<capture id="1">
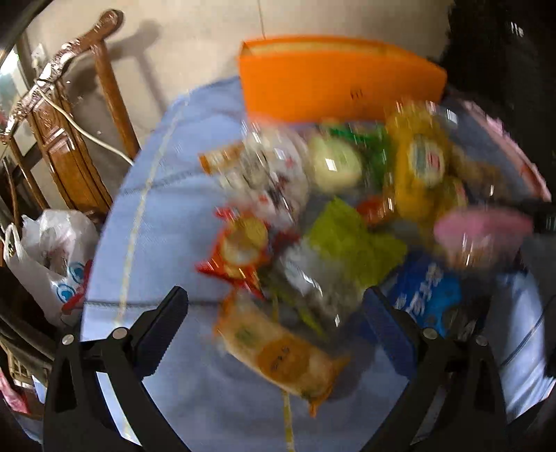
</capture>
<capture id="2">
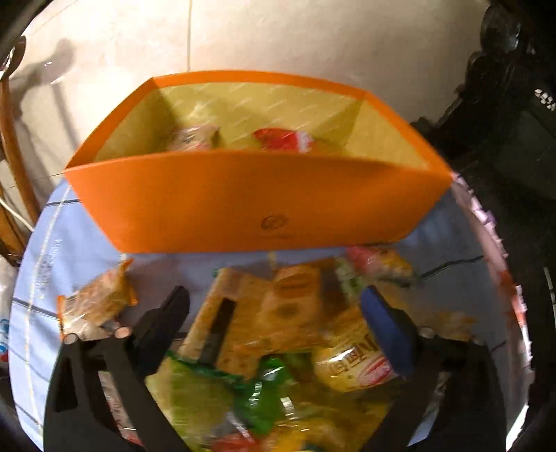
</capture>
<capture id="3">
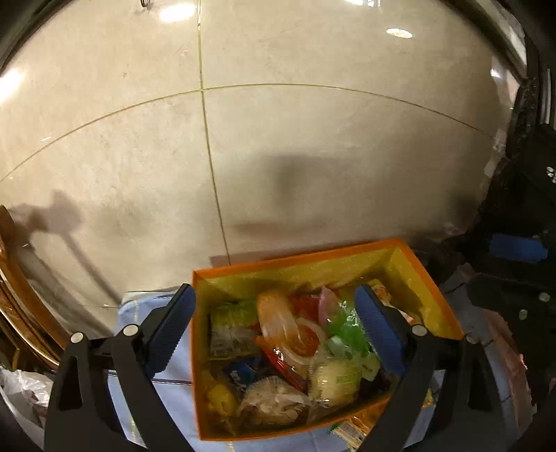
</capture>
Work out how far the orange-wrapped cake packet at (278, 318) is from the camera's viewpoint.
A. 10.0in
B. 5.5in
A

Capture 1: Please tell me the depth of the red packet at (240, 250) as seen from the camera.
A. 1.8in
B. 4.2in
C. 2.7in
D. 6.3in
D

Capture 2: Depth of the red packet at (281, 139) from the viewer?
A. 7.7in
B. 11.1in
B

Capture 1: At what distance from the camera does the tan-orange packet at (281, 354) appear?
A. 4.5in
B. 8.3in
A

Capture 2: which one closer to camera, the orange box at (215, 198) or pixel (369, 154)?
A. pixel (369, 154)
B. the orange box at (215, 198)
B

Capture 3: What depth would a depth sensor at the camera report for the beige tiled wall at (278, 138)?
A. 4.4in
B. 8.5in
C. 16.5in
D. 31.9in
B

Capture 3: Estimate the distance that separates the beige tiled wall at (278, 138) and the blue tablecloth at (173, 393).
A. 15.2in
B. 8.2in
A

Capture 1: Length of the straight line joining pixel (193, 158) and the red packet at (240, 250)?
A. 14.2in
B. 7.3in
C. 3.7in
B

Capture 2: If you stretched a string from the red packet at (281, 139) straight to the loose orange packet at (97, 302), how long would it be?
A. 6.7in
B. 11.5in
B

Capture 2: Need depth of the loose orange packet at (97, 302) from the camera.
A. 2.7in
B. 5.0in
B

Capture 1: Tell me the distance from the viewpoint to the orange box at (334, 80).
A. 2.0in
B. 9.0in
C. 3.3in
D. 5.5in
B

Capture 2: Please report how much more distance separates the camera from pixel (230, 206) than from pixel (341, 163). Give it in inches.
0.8in

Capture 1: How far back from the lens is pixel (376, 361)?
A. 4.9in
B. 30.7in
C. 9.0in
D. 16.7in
A

